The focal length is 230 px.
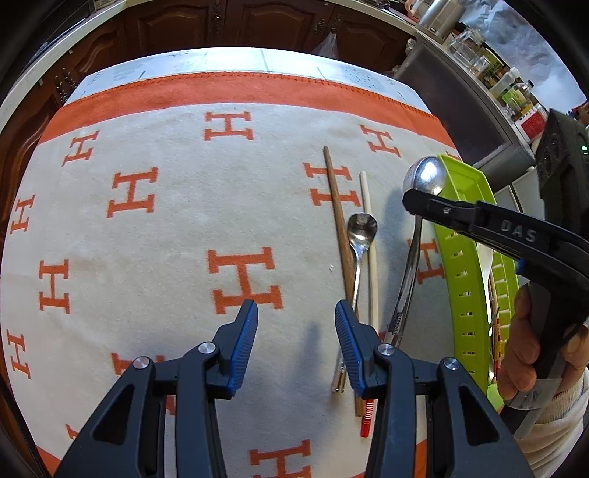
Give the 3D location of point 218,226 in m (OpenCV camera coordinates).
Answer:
(-0.054, -0.017, 0.158)

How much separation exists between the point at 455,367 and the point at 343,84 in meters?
0.349

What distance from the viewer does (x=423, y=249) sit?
200mm

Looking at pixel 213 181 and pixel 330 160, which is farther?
pixel 330 160

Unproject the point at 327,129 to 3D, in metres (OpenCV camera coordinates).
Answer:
(0.036, -0.128, 0.217)

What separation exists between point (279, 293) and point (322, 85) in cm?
27.3

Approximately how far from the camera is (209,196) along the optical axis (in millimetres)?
163

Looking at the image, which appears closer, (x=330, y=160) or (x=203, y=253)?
(x=203, y=253)

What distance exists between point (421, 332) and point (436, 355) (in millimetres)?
35

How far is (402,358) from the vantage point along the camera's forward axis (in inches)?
2.72

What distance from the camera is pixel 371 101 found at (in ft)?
0.864

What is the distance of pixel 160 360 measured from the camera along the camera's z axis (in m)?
0.120

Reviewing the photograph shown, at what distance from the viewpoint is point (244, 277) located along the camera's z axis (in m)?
0.152

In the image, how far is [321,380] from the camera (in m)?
0.142

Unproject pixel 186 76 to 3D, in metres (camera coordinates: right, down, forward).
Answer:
(-0.136, -0.221, 0.201)

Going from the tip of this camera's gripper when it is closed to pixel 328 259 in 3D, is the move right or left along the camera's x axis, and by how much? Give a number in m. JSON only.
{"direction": "right", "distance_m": 0.027}

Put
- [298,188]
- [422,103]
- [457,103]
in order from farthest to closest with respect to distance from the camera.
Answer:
[457,103]
[422,103]
[298,188]

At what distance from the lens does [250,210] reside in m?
0.168

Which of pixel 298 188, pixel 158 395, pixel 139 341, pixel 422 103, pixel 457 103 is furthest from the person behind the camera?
pixel 457 103

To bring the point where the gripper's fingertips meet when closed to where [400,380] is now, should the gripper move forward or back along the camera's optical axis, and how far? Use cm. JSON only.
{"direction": "back", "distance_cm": 7.2}

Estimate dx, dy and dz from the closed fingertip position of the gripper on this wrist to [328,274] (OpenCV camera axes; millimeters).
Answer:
(27, -16, 37)

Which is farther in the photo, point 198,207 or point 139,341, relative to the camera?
point 198,207

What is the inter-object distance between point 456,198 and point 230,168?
0.213 m

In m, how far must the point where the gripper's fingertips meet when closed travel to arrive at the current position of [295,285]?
0.030

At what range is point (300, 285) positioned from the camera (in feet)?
0.525

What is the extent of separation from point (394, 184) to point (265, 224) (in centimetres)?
14.6

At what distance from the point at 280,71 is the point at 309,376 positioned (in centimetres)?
35.6
